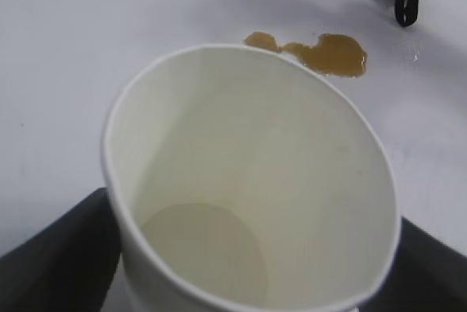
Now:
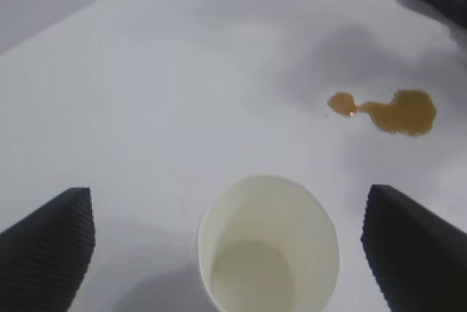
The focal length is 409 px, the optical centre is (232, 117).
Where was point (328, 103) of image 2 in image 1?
[245, 42]
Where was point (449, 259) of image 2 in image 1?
on the gripper
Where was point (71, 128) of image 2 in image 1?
out of view
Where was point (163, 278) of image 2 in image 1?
hidden
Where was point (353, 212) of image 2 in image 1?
hidden
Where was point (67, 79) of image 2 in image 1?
out of view
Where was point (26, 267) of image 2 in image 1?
on the gripper
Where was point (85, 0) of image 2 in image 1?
out of view
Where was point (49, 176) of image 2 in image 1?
out of view
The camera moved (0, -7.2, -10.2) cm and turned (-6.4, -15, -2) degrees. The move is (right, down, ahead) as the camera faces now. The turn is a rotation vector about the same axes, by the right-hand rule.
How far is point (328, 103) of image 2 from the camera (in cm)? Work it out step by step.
In image 1: (245, 42)
Lens distortion: small
Corrected for the turn = (245, 42) rotated by (6.4, 15, 2) degrees = (361, -9)
Shift in y = -9 - 103 = -112 px
Pixels from centre = -9 - 117 = -126 px
Depth = (focal length * move down - pixels from centre * move ahead) / shift = (409 * (-7.2) - (-126) * (-10.2)) / (-112) = (-2944.8 - 1285.2) / (-112) = -4230 / (-112) = 37.8 cm
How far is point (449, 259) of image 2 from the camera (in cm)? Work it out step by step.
In image 1: it moves with the camera, so can't triangulate
Estimated depth ~ 8.1 cm
